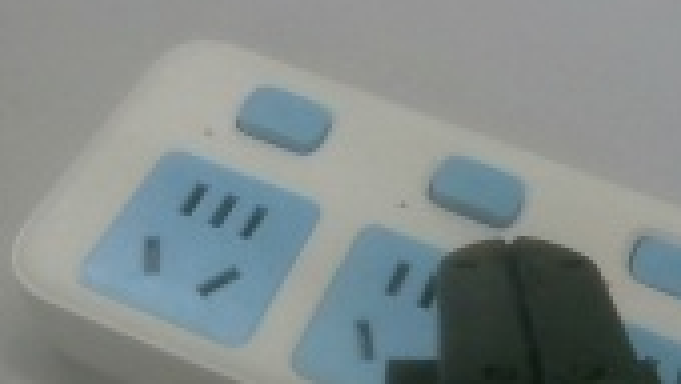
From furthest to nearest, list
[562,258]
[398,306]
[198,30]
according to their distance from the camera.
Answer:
[198,30]
[398,306]
[562,258]

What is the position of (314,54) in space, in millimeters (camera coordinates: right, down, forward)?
(-6, -36, 234)

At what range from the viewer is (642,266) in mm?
163

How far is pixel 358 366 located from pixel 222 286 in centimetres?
2.9

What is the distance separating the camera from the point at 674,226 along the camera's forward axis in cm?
17.0

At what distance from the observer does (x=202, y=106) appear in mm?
184

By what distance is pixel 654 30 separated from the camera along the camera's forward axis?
246mm

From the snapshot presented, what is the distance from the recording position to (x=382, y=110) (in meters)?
0.185

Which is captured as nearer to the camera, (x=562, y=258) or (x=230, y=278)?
(x=562, y=258)

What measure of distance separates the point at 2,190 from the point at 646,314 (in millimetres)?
144

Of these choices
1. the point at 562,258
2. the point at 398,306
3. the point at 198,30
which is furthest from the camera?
the point at 198,30

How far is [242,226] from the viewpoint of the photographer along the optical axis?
0.167m

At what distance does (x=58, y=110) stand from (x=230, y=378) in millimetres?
101

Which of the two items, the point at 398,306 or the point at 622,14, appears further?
the point at 622,14

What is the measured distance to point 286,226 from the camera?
167 millimetres

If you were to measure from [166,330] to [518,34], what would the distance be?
13.7 centimetres

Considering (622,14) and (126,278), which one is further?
(622,14)

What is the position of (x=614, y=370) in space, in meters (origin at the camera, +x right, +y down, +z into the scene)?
(0.026, 0.017, 0.079)

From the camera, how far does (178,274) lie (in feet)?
0.526

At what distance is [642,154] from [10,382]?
15.7 centimetres

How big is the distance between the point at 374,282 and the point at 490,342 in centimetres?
7.4

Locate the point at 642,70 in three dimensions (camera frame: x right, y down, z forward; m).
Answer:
(0.084, -0.034, 0.236)

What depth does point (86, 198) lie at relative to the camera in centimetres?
17.0
